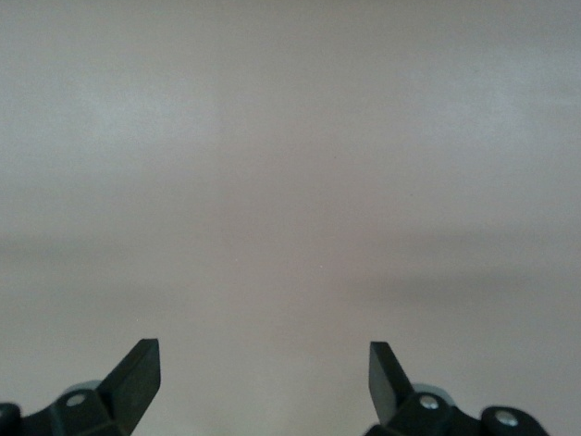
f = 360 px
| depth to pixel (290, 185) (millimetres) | 542 |
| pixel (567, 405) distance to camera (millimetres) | 586 |
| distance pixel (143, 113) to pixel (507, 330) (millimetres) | 660 |
